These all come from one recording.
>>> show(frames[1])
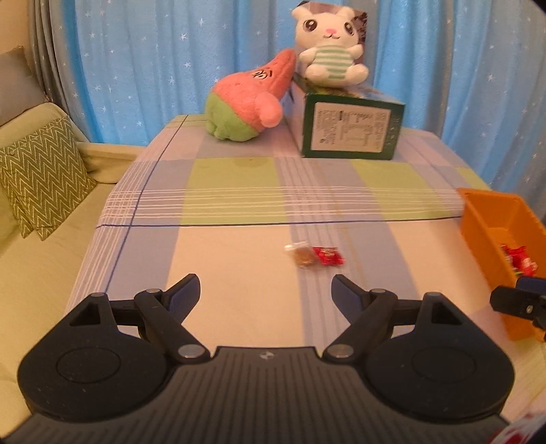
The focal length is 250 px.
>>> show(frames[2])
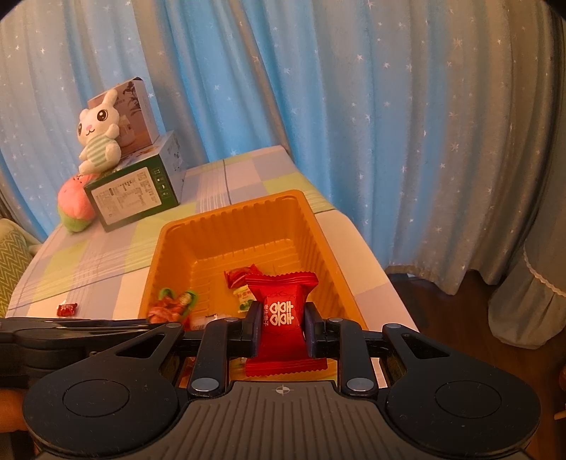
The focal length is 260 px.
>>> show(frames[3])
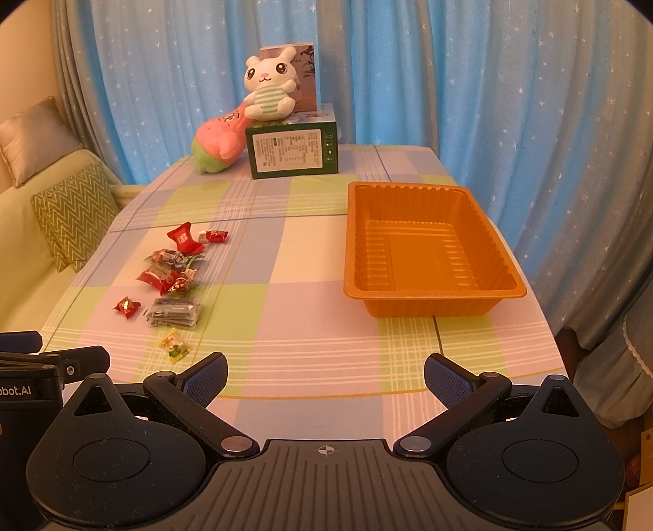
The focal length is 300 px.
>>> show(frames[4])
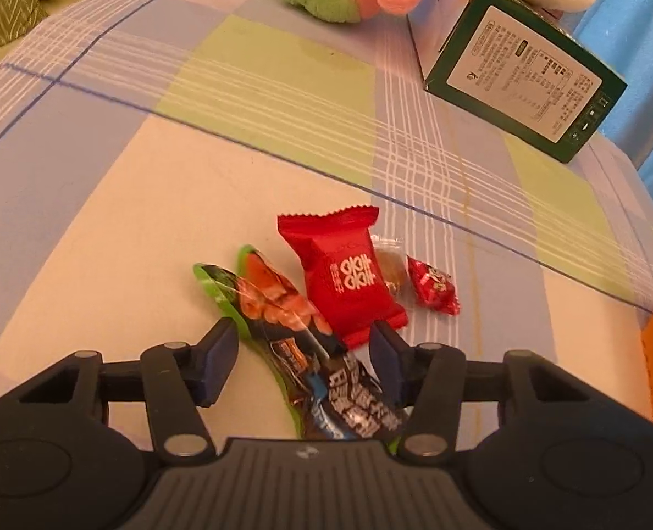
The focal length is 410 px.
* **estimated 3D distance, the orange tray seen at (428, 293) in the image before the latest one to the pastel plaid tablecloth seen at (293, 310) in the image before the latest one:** 170 mm.
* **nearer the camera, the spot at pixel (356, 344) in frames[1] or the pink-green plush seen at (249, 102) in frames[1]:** The spot at pixel (356, 344) in frames[1].
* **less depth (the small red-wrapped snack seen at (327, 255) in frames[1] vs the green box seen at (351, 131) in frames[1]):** The small red-wrapped snack.
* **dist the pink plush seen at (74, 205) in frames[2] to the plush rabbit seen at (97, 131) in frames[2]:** 200 mm.
